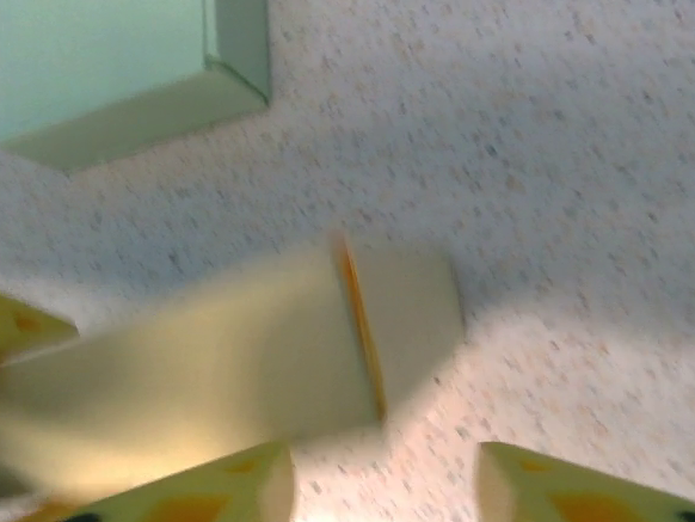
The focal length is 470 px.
Find the distance between the green box near column 102, row 78 and the camera. Around 216 mm
What lateral offset separates the green box near column 102, row 78 from the gripper's fingertips? 131 mm left
how much up/down does the arm need to go, in the gripper's frame, to face the green box near column 102, row 78 straight on 66 mm up
